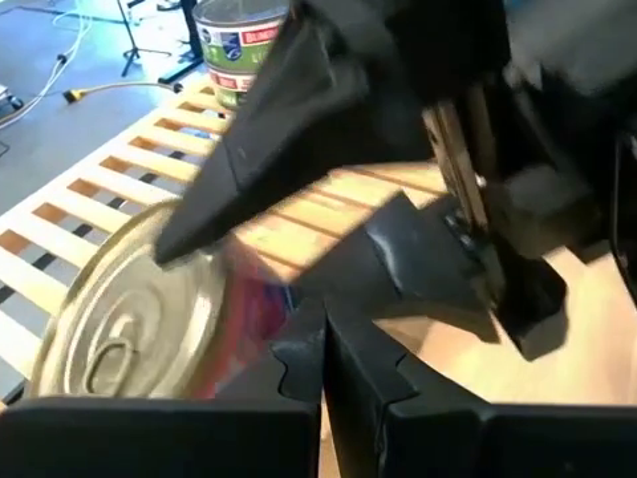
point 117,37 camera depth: 10.3 ft.
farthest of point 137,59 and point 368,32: Point 137,59.
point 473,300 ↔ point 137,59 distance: 10.6 ft.
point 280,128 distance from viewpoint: 0.3 ft.
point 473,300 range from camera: 0.4 ft.
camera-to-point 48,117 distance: 8.2 ft.
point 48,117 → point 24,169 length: 1.7 ft.
